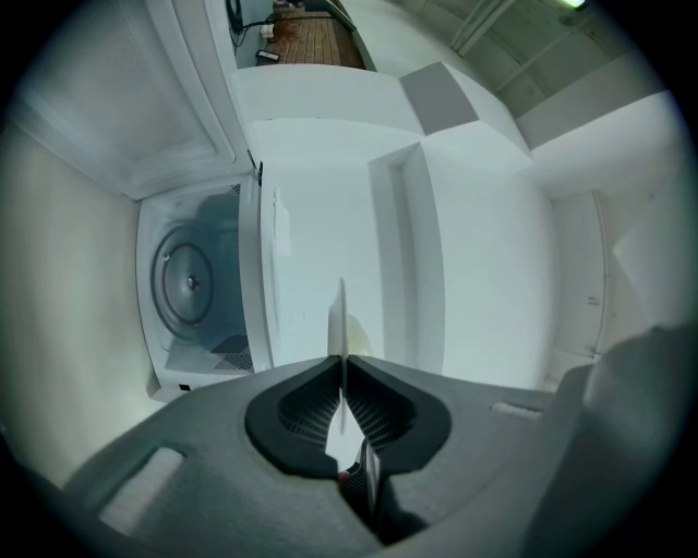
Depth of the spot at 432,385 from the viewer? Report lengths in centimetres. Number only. 6.2
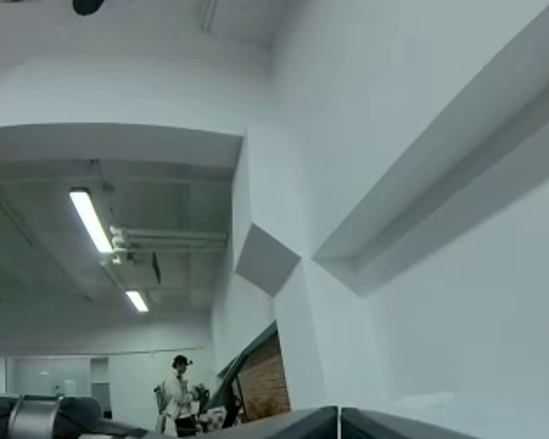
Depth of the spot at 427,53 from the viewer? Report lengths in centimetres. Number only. 44.6
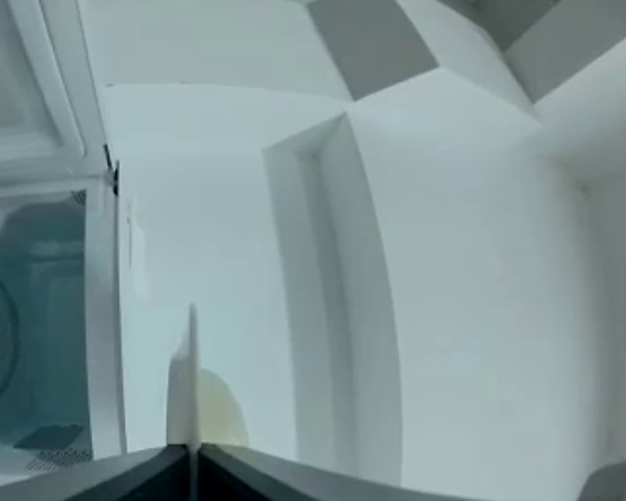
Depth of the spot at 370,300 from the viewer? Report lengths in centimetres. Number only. 65.8
